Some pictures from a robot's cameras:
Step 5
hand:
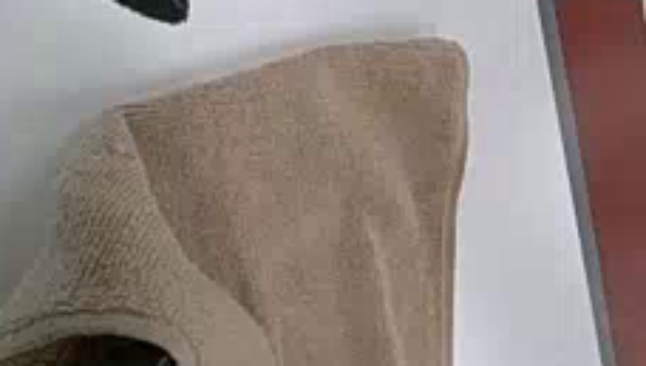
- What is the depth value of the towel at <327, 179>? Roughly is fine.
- 0.36 m.
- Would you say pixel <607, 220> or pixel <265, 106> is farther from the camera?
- Pixel <607, 220>.
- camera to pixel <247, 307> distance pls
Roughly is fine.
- 0.32 m.
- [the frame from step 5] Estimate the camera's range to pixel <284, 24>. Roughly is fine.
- 0.36 m.
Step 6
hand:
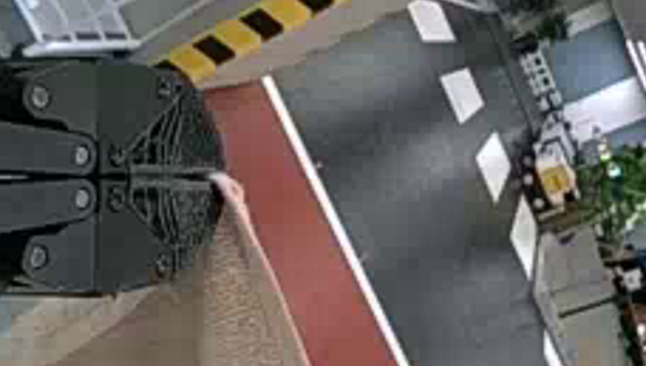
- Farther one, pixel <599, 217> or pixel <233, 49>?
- Pixel <599, 217>.
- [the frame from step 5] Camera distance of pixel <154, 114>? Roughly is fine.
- 0.30 m.
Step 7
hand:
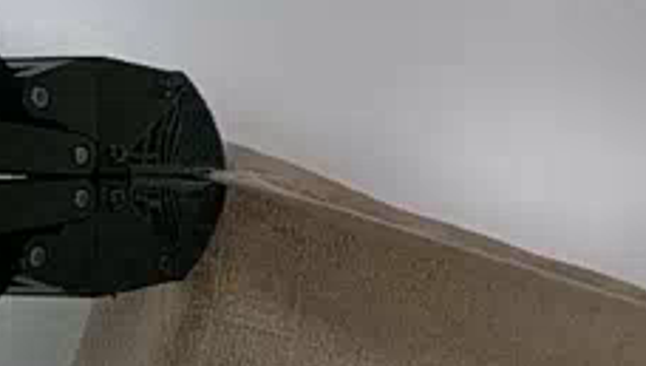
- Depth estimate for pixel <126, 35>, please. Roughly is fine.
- 0.30 m.
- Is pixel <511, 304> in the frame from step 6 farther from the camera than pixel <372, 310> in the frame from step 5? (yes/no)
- Yes.
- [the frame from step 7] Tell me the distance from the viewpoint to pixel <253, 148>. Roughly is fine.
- 0.29 m.
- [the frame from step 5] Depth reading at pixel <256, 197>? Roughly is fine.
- 0.33 m.
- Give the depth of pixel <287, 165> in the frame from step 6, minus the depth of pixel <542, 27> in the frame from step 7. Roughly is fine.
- 2.46 m.
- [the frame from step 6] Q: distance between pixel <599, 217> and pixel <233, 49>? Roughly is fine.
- 7.19 m.
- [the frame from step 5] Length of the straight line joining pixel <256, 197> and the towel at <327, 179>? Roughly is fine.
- 0.05 m.
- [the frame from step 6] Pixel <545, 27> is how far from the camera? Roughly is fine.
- 12.50 m.
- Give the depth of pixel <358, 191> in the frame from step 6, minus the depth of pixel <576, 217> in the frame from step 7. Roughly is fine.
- 3.08 m.
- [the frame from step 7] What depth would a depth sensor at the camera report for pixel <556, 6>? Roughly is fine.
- 0.39 m.
